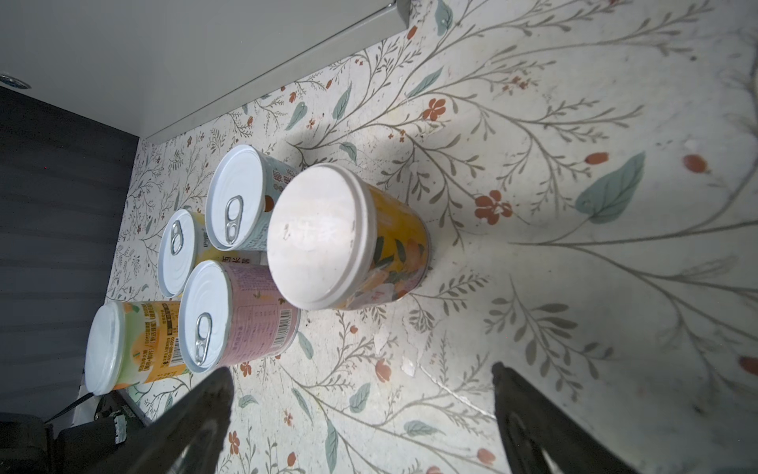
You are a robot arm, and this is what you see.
Prompt: How close are the fingertips to the white-lidded can at (319, 238), distance-wise?
(A) 1.2 in (B) 2.2 in (C) 4.0 in (D) 0.7 in
Response: B

